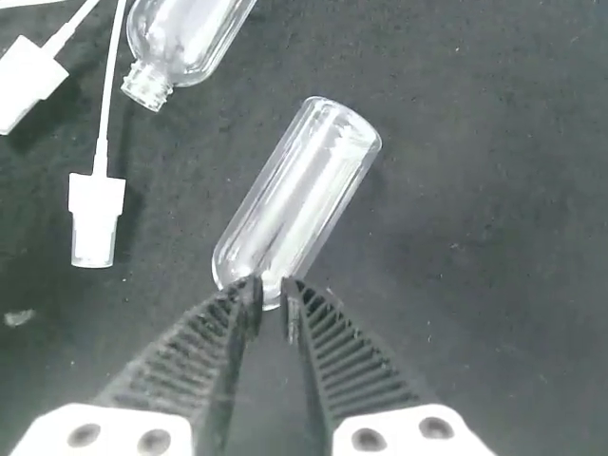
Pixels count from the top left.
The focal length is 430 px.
measured depth of pixel 306,110: 189 millimetres
pixel 109,277 distance from viewpoint: 204 millimetres
measured depth of pixel 532,163: 226 millimetres
pixel 521,55 depth: 227 millimetres
depth of pixel 271,369: 211 millimetres
depth reading for pixel 433,94: 222 millimetres
